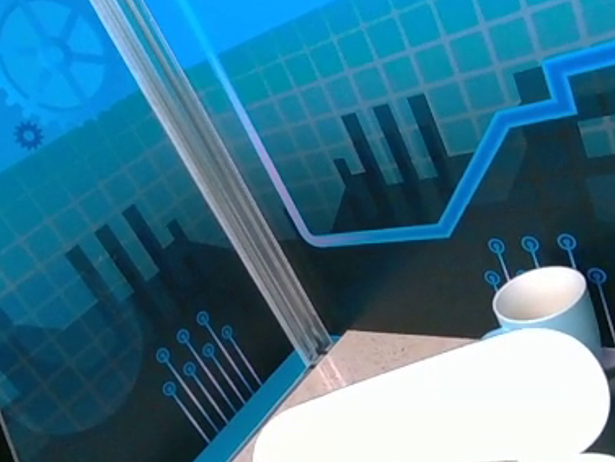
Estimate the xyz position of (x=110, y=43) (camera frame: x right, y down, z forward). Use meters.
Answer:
(-0.232, -0.219, 0.770)

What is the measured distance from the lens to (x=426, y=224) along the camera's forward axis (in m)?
0.694

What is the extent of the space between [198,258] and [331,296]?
0.187m

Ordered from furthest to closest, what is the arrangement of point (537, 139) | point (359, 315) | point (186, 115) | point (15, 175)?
1. point (359, 315)
2. point (186, 115)
3. point (15, 175)
4. point (537, 139)

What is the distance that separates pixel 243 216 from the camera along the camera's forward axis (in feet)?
2.805

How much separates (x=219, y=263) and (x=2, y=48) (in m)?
0.352

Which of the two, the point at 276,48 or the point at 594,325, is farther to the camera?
the point at 276,48

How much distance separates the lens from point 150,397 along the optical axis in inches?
30.16

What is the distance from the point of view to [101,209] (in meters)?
0.746

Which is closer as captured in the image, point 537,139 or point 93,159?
point 537,139

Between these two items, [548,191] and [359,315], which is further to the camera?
[359,315]

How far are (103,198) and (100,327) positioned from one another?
0.491ft

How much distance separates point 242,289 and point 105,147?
0.258m

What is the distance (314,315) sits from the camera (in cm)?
91.5

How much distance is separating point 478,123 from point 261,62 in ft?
0.834

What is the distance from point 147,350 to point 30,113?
11.75 inches

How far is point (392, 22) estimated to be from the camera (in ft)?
1.937

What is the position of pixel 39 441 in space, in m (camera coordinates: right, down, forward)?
(-0.290, 0.228, 0.671)

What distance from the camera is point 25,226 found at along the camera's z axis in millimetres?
686

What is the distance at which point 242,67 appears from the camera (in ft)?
2.419

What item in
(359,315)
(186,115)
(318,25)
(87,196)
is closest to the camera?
(318,25)

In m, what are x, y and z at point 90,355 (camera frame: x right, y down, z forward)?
(-0.248, 0.142, 0.720)

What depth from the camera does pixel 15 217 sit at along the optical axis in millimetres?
680
